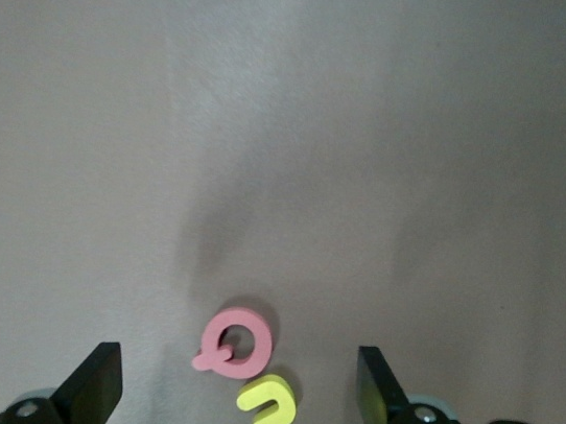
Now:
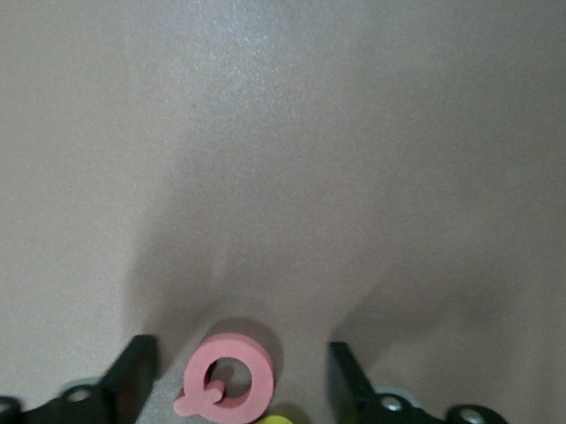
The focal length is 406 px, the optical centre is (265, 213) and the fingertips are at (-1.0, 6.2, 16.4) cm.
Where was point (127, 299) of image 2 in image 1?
[159, 277]
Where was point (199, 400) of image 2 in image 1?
[213, 358]
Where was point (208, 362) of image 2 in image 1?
[222, 328]
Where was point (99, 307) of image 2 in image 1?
[136, 284]
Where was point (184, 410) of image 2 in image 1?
[200, 366]
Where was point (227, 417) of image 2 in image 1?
[234, 372]
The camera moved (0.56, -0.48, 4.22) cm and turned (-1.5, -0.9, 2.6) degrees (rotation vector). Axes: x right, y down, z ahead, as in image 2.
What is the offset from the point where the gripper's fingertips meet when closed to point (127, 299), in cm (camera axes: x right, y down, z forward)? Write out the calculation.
In image 1: (159, 277)
Lens distortion: small
Corrected for the turn = (159, 277) rotated by (1.5, 0.9, -2.6) degrees = (169, 270)
Parallax in x = 169 - 127 = 42 px
Pixels from centre = 169 - 265 = -96 px
Depth = (focal length × move right - pixels from centre × move ahead) / parallax = (406 × 0.56 - (-96) × 4.22) / 42 = (227.36 - (-405.12)) / 42 = 632.48 / 42 = 15.1 cm
Right of the camera = (x - centre x) × depth / focal length = (127 - 265) × 15.1 / 406 = -5.1 cm
Down from the camera = (y - centre y) × depth / focal length = (299 - 213) × 15.1 / 406 = 3.2 cm
Offset = (right, down, depth) - fingertips = (-5.1, 3.2, 15.1) - (-1.0, 6.2, 16.4) = (-4.1, -3.0, -1.3) cm
Between the fingers? no
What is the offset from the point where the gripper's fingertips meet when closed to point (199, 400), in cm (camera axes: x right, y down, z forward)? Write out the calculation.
In image 1: (213, 358)
Lens distortion: small
Corrected for the turn = (213, 358) rotated by (1.5, 0.9, -2.6) degrees = (226, 348)
Parallax in y = 348 - 400 = -52 px
Pixels from centre = 348 - 213 = 135 px
Depth = (focal length × move down - pixels from centre × move ahead) / parallax = (406 × (-0.48) - 135 × 4.22) / (-52) = (-194.88 - 569.7) / (-52) = -764.58 / (-52) = 14.7 cm
Right of the camera = (x - centre x) × depth / focal length = (199 - 265) × 14.7 / 406 = -2.4 cm
Down from the camera = (y - centre y) × depth / focal length = (400 - 213) × 14.7 / 406 = 6.8 cm
Offset = (right, down, depth) - fingertips = (-2.4, 6.8, 14.7) - (-1.0, 6.2, 16.4) = (-1.4, 0.6, -1.7) cm
Between the fingers? yes
